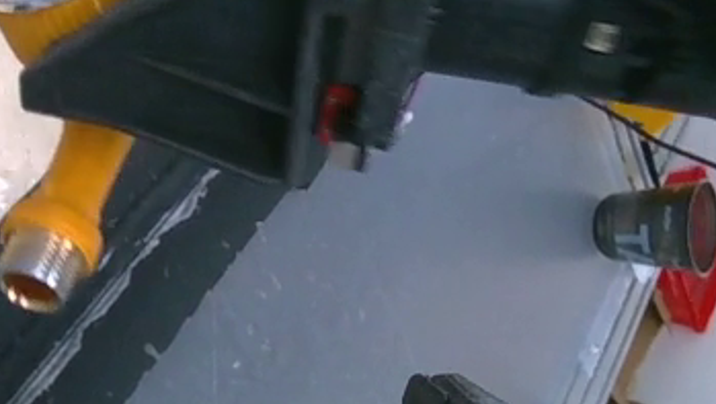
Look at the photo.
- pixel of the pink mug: Pink mug not found.
